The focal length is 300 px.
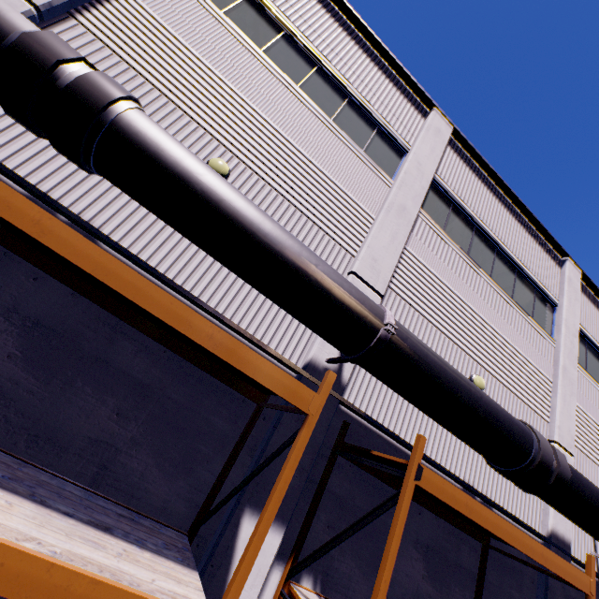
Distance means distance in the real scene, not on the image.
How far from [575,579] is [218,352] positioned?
23.0 feet

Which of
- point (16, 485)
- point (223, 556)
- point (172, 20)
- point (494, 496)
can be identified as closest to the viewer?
point (16, 485)

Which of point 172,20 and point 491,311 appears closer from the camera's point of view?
point 172,20

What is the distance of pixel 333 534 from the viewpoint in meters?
5.25

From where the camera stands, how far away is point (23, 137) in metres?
4.54

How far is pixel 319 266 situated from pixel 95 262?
9.19ft

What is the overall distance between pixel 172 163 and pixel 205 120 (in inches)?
115

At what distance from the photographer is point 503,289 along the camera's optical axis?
9.56m

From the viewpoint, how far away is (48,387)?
3.99m

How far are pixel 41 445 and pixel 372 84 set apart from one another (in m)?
11.2

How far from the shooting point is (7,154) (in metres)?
4.39

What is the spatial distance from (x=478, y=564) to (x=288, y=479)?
21.3ft

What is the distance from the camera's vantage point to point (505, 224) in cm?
1067

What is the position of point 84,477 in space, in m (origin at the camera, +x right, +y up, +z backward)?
(-2.82, -2.34, -3.94)

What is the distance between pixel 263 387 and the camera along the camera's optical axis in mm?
4668

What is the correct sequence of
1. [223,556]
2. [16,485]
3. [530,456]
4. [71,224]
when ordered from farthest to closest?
1. [530,456]
2. [71,224]
3. [223,556]
4. [16,485]

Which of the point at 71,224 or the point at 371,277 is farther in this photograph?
the point at 371,277

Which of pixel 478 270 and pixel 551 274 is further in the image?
pixel 551 274

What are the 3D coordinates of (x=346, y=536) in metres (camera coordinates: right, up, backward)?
(0.67, -3.37, -4.25)

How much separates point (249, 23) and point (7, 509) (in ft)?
32.8

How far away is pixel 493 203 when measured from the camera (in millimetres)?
10625

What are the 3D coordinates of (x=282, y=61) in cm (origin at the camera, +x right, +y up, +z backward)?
(-44, 608, -764)

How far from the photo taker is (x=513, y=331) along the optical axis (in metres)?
9.28
